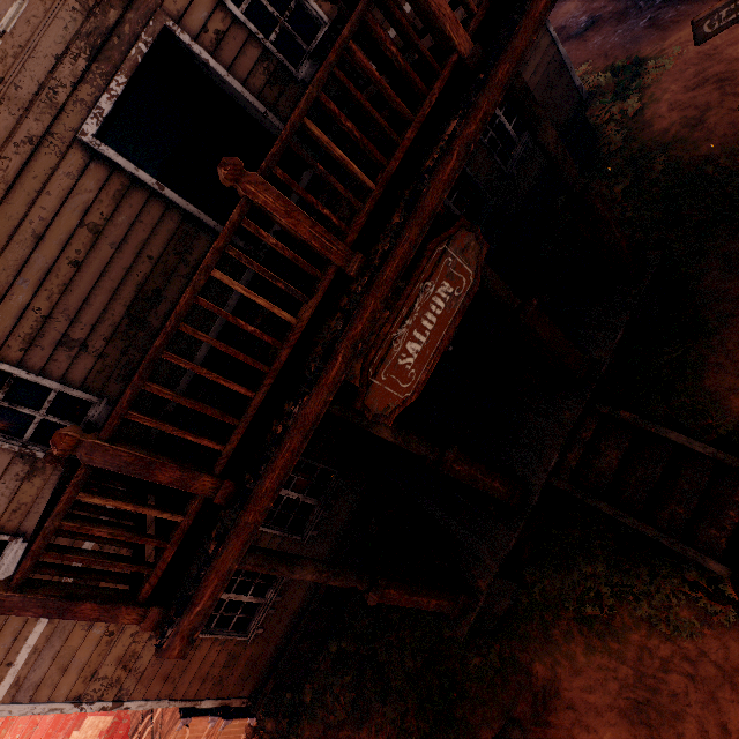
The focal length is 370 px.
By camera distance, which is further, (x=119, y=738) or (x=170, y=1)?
(x=119, y=738)

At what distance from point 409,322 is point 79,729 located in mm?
12389

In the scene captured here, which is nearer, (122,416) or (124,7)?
(122,416)

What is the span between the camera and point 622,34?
957 cm

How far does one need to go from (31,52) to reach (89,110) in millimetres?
618

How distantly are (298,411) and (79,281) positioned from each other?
3.76 meters

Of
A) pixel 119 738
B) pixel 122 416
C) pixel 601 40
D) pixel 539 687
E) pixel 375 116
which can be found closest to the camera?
pixel 122 416

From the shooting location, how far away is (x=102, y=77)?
417cm

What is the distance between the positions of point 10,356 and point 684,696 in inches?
328

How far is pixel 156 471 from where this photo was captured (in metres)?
2.40

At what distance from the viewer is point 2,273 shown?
4.12 m

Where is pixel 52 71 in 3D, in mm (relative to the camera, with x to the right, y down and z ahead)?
(-3411, -3212, 3977)

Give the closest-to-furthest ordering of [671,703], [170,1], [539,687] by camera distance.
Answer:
1. [671,703]
2. [170,1]
3. [539,687]

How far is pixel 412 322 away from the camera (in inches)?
118

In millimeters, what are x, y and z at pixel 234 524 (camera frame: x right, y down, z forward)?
(-952, 1099, 2615)

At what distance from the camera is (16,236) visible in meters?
4.12

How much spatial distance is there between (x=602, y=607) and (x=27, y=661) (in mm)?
7733

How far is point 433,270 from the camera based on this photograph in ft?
9.77

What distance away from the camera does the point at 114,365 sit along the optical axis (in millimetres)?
4816

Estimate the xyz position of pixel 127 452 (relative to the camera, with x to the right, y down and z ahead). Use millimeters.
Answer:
(-1504, 513, 2297)

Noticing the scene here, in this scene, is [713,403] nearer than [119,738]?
Yes

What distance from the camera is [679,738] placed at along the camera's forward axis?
3.79 metres

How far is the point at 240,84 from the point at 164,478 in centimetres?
494
